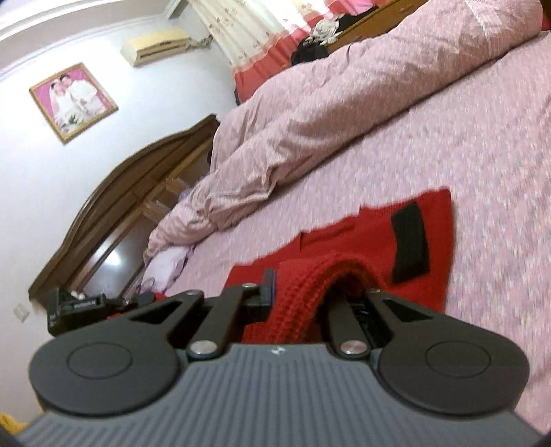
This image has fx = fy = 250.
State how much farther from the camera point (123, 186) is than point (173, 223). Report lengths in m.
About 0.367 metres
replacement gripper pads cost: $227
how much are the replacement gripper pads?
The replacement gripper pads cost $227.
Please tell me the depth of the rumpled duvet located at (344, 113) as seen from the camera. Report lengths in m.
About 0.628 metres
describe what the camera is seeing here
A tilted view of a bedroom where a black gripper is over a bed, with red cloth between its jaws and more of it spread on the pale pink bedding.
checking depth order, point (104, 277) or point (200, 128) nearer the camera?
Point (104, 277)
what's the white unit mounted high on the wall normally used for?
It looks like an air conditioner, which is normally used to cool a room.
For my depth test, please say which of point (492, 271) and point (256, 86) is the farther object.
Point (256, 86)
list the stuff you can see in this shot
A bed with pink bedding, red fabric with a black patch, a dark wooden headboard, a framed picture, a wall-mounted white unit, a curtain and black gripper parts.
